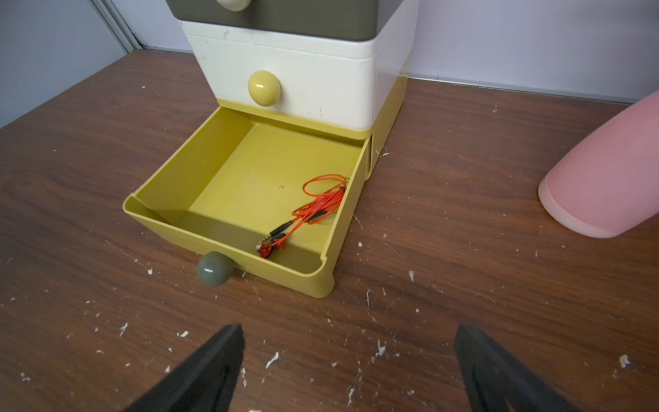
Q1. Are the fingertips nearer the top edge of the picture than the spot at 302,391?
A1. Yes.

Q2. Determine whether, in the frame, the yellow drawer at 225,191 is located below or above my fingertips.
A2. Above.

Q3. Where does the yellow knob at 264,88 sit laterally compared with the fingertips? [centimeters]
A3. 7.2cm left.

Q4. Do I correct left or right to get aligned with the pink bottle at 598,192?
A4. Right.

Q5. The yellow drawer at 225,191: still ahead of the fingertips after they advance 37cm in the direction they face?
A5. No.

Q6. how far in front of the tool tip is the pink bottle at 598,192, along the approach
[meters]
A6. Around 0.133m.

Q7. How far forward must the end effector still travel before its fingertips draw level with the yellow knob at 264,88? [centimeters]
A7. Around 17.2cm.

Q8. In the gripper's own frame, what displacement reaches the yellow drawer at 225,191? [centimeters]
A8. 14.8cm left, 2.5cm down, 20.5cm forward.

